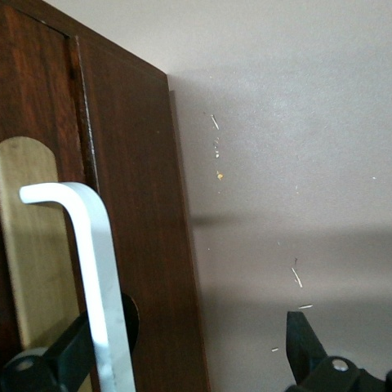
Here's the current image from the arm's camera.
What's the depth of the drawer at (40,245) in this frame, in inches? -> 5.4
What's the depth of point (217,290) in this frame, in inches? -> 10.7
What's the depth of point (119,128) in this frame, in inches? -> 7.8
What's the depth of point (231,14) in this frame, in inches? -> 9.8
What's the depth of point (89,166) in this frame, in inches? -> 6.7
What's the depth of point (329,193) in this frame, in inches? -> 9.1
